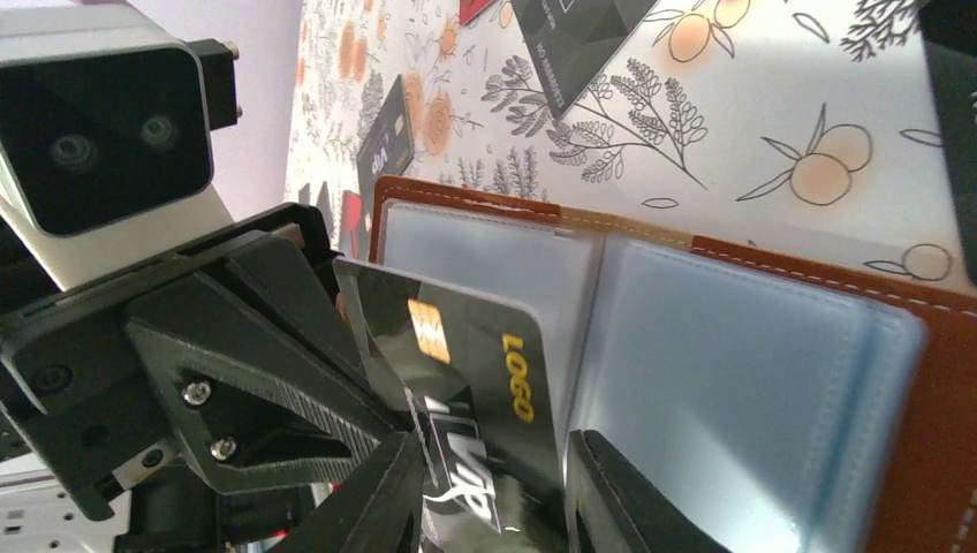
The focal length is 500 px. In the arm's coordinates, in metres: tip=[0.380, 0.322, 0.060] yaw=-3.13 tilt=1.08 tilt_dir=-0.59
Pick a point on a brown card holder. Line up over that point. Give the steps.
Brown card holder: pixel (924, 523)
Where the gripper would land: (500, 456)
Offset right in the image ≈ 0.050 m
Offset up in the image ≈ -0.006 m
Image right, in the arm's axes = (cos(yaw), sin(yaw)) = (cos(-3.13), sin(-3.13)) = (-1.000, -0.012)
Image up, in the arm's axes = (-sin(yaw), cos(yaw)) = (0.012, -1.000)
Move = offset right * image right + offset up * image up = 0.050 * (-1.000, -0.012) + (-0.006) * (0.012, -1.000) = (-0.050, 0.005) m
Goal = tip + move = (0.380, 0.322) + (-0.050, 0.005) = (0.330, 0.327) m
Length of the move = sqrt((-0.050)^2 + 0.005^2) = 0.050 m
Lined up before the move (within 0.02 m)? 0.050 >= 0.02, so no
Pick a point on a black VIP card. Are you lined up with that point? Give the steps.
Black VIP card: pixel (575, 29)
Where the gripper would land: (500, 456)
Offset right in the image ≈ -0.026 m, after correcting for the viewing angle (in raw pixels, the point is right of the landing spot)
Offset up in the image ≈ 0.113 m
Image right, in the arm's axes = (cos(yaw), sin(yaw)) = (cos(-3.13), sin(-3.13)) = (-1.000, -0.012)
Image up, in the arm's axes = (-sin(yaw), cos(yaw)) = (0.012, -1.000)
Move = offset right * image right + offset up * image up = -0.026 * (-1.000, -0.012) + 0.113 * (0.012, -1.000) = (0.027, -0.113) m
Goal = tip + move = (0.380, 0.322) + (0.027, -0.113) = (0.407, 0.209) m
Length of the move = sqrt(0.027^2 + (-0.113)^2) = 0.116 m
Lined up (within 0.02 m)? 0.116 >= 0.02, so no
